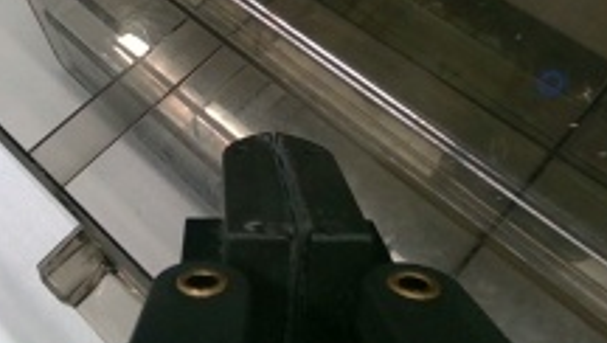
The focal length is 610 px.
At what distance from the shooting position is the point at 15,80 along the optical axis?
0.730ft

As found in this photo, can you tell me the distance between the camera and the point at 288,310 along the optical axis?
0.08m

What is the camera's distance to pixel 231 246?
0.07 m

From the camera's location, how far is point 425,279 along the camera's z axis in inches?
2.89

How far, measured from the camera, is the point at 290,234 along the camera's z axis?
0.08 metres

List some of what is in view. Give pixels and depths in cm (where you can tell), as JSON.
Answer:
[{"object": "shallow drawer", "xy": [35, 66], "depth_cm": 22.6}, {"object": "smoky clear organizer box", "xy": [456, 40]}]

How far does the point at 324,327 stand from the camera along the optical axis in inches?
3.02

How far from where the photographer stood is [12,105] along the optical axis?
21.8 centimetres
